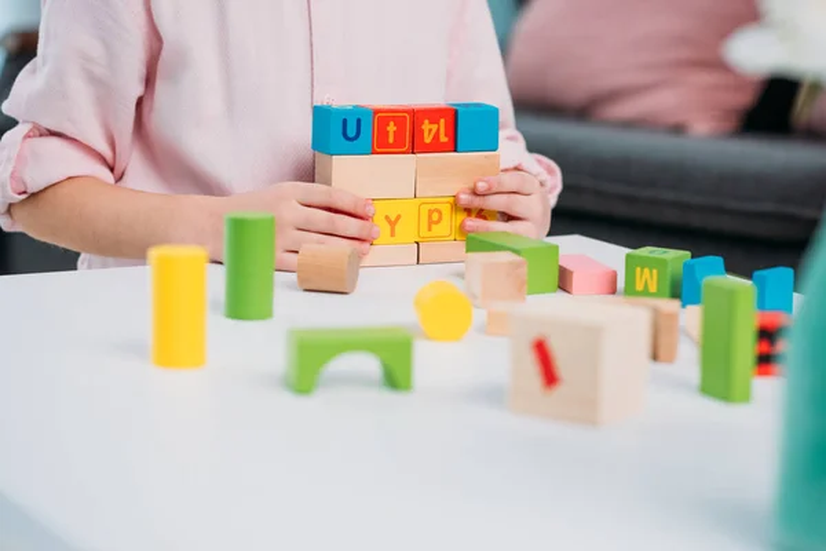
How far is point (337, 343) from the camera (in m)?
0.961
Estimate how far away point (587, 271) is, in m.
1.178
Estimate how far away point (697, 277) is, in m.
1.130
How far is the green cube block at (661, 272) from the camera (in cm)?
114.0
